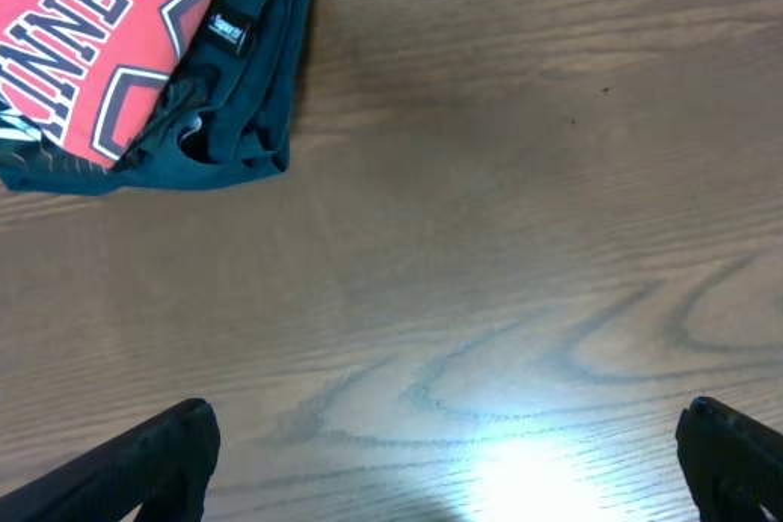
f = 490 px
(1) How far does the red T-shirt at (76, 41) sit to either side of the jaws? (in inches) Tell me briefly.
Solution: 8.9 inches left, approximately.
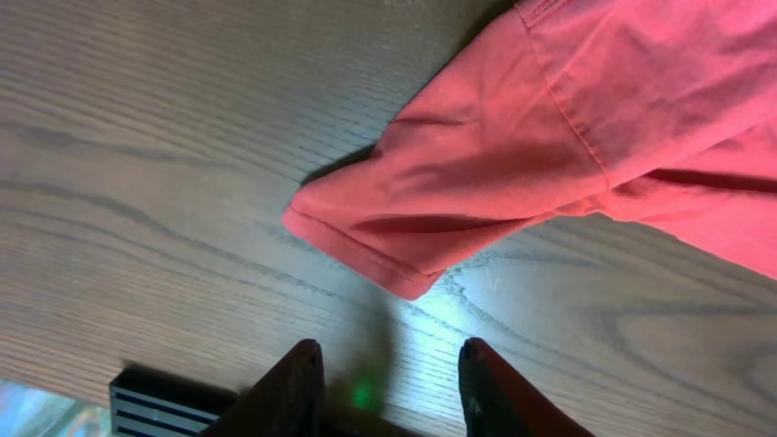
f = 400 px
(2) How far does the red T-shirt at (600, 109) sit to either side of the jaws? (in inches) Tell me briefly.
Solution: 4.5 inches right, approximately.
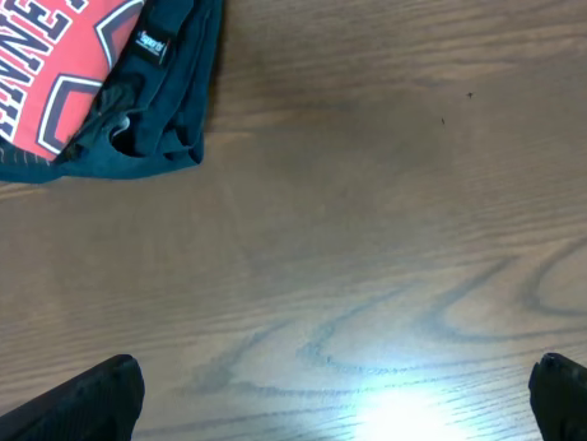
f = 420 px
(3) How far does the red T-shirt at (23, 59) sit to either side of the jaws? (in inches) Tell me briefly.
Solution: 8.9 inches left, approximately.
